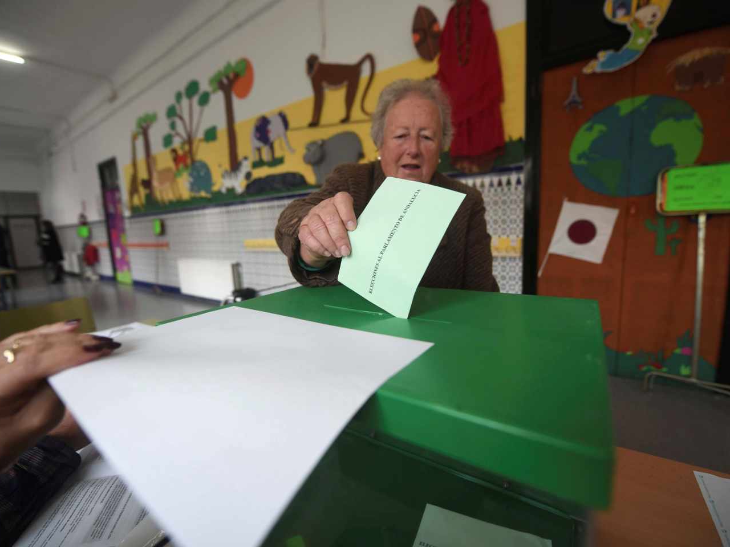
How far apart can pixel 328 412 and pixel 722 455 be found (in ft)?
6.47

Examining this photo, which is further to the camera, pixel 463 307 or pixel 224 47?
pixel 224 47

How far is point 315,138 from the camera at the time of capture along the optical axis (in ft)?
9.57

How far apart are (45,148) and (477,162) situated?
11.6m

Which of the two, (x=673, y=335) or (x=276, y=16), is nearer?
(x=673, y=335)

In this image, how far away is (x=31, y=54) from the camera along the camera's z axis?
182 inches

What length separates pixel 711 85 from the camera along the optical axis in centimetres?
161

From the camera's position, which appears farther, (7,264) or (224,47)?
(7,264)

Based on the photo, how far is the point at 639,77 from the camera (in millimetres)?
1745

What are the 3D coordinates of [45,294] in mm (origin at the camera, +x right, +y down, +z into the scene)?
(-5811, 387, 5953)

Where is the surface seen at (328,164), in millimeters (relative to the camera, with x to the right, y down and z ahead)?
(-323, -955, 2858)

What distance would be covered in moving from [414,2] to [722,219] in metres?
2.21

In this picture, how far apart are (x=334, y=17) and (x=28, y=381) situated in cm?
318

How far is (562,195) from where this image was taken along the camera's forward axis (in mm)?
1994

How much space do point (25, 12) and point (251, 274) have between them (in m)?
3.91

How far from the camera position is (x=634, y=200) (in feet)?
6.04

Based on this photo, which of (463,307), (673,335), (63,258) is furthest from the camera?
(63,258)

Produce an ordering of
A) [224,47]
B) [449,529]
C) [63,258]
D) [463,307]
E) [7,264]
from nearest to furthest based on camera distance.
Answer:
[449,529] → [463,307] → [224,47] → [7,264] → [63,258]

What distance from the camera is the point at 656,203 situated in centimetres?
176

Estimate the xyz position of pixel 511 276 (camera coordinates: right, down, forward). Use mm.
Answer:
(980, 16, 2194)

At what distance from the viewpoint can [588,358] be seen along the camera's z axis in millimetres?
294

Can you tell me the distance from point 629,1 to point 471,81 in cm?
80

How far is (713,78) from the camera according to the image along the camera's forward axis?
1.60 meters
